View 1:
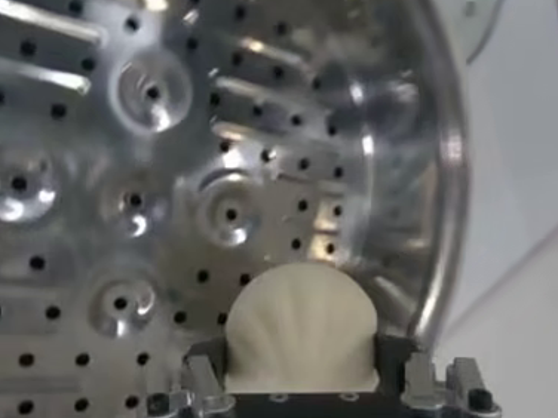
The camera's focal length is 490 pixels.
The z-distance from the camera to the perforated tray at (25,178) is 21.9 centimetres.
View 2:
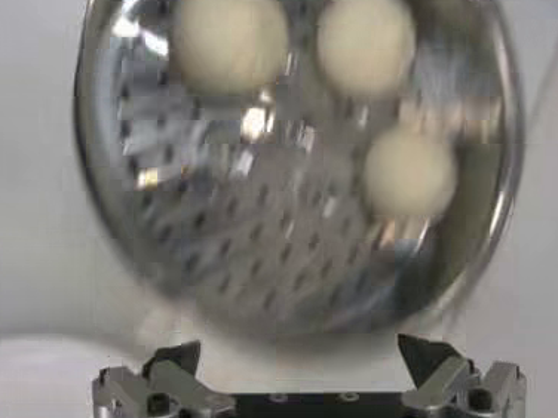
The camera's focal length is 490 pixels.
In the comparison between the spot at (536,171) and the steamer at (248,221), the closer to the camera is the steamer at (248,221).
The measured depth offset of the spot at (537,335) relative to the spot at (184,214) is 17.8 centimetres.
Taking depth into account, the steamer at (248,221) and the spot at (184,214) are 4.5 centimetres apart.
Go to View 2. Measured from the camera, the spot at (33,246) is 42.5 centimetres away.
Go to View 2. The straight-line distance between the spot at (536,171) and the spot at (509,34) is 31.5 centimetres.
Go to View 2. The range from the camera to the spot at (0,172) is 41.7 centimetres.
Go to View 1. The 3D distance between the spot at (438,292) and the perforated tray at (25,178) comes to 20.7 centimetres.
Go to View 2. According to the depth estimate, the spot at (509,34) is 35.8 centimetres from the camera.
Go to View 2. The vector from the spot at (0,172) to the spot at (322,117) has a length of 27.5 centimetres.
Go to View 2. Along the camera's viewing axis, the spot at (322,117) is 37.2 centimetres out.
